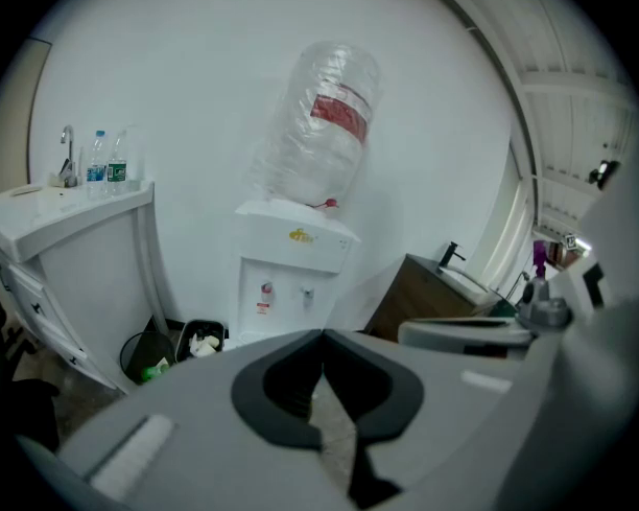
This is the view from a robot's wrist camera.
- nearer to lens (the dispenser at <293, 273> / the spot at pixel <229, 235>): The dispenser at <293, 273>.
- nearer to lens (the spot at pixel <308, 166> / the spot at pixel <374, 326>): The spot at pixel <308, 166>.
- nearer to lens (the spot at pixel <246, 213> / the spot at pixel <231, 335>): The spot at pixel <246, 213>.
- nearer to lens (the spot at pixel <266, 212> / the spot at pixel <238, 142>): The spot at pixel <266, 212>.
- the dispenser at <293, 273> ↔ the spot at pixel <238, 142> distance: 44.5 centimeters.
